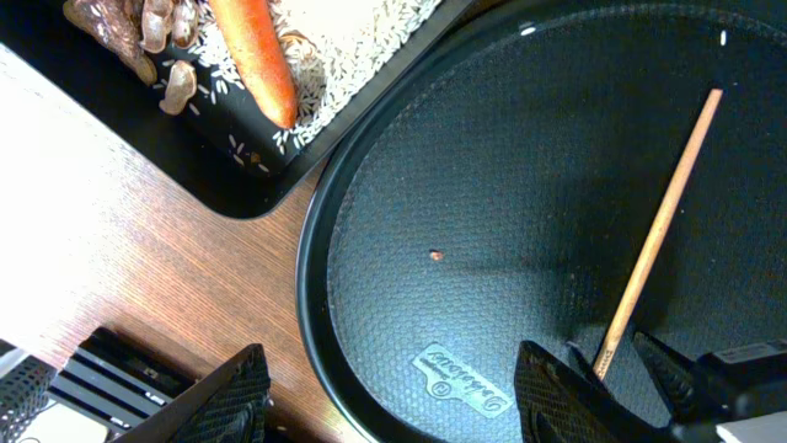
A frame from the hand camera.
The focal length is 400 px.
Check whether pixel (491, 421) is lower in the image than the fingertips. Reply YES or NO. YES
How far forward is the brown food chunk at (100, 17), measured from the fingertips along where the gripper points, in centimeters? 14.0 centimeters
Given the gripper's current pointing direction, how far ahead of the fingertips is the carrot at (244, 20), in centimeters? 12.7 centimeters
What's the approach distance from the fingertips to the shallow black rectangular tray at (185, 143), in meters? 0.135 meters
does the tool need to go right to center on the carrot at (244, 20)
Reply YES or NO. NO
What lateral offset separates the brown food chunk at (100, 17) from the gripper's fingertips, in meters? Left: 0.140 meters
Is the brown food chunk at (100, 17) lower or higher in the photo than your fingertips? Higher
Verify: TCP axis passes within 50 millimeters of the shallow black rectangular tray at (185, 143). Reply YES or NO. NO
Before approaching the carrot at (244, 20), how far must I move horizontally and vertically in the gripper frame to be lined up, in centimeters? Left: 6.7 centimeters; up: 7.5 centimeters
